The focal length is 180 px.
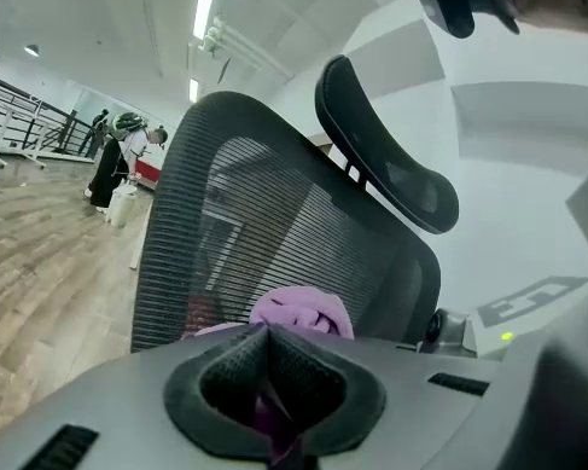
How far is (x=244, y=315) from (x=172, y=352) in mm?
102

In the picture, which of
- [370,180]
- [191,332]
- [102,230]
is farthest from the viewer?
[102,230]

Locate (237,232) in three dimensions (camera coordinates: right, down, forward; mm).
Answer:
(-52, -2, 161)

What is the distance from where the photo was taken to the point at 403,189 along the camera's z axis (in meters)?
0.287

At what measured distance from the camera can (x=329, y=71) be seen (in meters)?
0.160

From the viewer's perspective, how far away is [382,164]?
259mm

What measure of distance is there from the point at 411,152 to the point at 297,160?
421mm

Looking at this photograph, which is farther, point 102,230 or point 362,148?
point 102,230

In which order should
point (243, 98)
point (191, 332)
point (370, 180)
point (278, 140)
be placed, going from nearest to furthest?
1. point (191, 332)
2. point (243, 98)
3. point (278, 140)
4. point (370, 180)

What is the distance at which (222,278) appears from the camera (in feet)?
0.489

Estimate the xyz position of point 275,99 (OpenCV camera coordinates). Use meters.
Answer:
(-0.201, -1.953, 2.261)

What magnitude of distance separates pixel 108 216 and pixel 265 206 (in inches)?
99.45

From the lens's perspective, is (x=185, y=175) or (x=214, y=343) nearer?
(x=214, y=343)

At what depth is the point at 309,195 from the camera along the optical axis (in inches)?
8.63

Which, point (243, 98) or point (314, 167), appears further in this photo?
point (314, 167)

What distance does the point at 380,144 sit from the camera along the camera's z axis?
0.254 m

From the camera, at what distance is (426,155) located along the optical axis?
412 millimetres

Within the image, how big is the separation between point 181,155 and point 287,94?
7.942 ft

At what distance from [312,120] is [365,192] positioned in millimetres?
1104

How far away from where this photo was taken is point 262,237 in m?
0.177

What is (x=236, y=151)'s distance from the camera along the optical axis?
162 millimetres

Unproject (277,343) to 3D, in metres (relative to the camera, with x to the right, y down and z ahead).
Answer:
(-0.008, 0.061, 0.093)

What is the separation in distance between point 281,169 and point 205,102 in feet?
0.343
